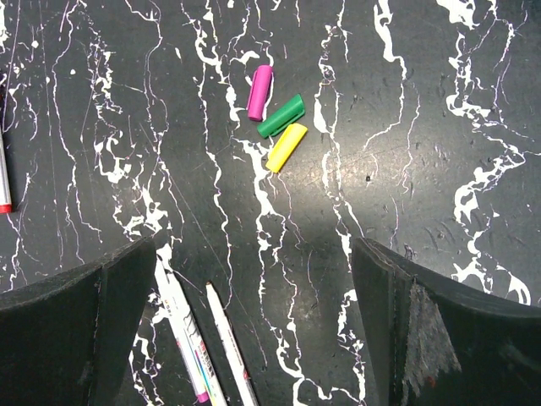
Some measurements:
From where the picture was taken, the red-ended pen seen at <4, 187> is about 30.4 centimetres away.
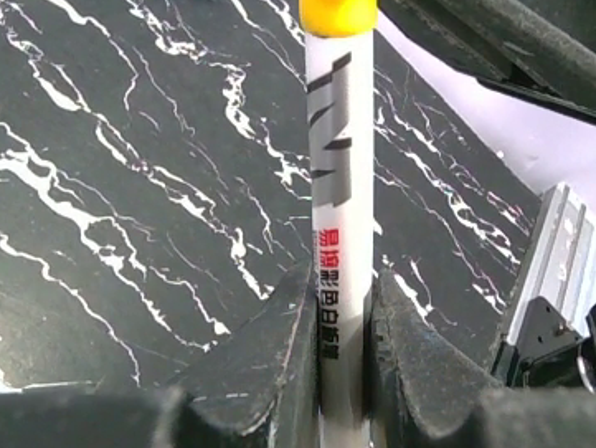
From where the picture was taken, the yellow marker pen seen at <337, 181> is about 10.0 centimetres away.
